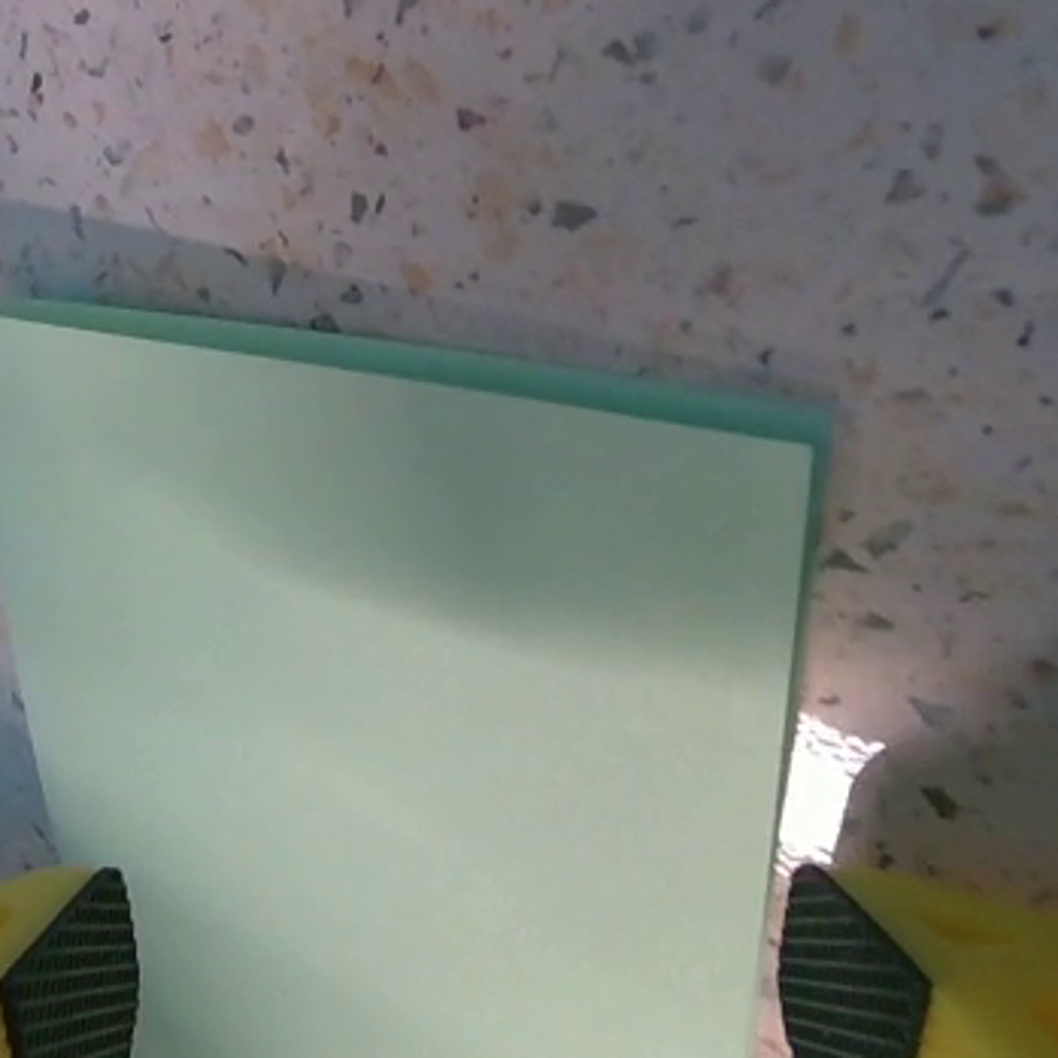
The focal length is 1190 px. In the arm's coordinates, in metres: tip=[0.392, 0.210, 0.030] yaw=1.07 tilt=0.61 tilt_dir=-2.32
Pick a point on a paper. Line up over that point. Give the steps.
Paper: at (410, 716)
Spot straight below the gripper: (582, 803)
Error right in the image ~ -0.020 m
Error up in the image ~ 0.003 m
Image right, in the arm's axes = (cos(yaw), sin(yaw)) = (cos(1.07), sin(1.07)) = (0.480, 0.877)
Image up, in the arm's axes = (-sin(yaw), cos(yaw)) = (-0.877, 0.480)
Move = error right * image right + error up * image up = -0.020 * (0.480, 0.877) + 0.003 * (-0.877, 0.480) = (-0.012, -0.016) m
Goal = tip + move = (0.392, 0.210) + (-0.012, -0.016) = (0.380, 0.194) m
Distance to move = sqrt((-0.012)**2 + (-0.016)**2) = 0.02000 m
Already lined up (within 0.02 m)? 0.02000 >= 0.02, so no
